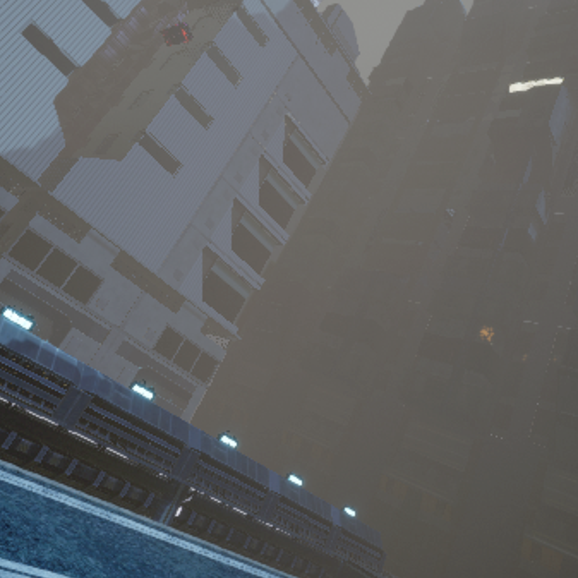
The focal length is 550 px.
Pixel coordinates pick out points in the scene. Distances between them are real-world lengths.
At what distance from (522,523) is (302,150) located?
41.9 m

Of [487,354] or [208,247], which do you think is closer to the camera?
[487,354]

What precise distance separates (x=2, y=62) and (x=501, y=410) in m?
48.3

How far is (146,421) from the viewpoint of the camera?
75.3ft

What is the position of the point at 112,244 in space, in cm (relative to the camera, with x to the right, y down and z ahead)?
(-1537, -415, 4811)

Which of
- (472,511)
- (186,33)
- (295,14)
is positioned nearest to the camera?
(472,511)

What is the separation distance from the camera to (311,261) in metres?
65.8

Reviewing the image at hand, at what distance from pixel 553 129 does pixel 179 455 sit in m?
47.8

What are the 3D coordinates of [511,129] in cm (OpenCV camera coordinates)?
(2326, -1672, 5482)

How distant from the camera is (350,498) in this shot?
51760 mm

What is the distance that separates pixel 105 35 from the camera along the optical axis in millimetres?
44319

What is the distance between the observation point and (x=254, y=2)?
54517 mm

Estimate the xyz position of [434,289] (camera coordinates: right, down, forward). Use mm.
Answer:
(15172, -330, 57504)

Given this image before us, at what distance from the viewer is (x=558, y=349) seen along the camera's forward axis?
47.3m

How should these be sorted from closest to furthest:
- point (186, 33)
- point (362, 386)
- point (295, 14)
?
point (186, 33) → point (362, 386) → point (295, 14)

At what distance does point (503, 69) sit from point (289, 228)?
35.8 metres

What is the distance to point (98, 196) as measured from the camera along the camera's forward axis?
152 ft

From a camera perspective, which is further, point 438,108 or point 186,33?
point 438,108

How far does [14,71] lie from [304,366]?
123 ft

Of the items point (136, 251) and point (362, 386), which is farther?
point (362, 386)

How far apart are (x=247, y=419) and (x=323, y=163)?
30554mm

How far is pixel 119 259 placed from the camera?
5202 centimetres

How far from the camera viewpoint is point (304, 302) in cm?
6593
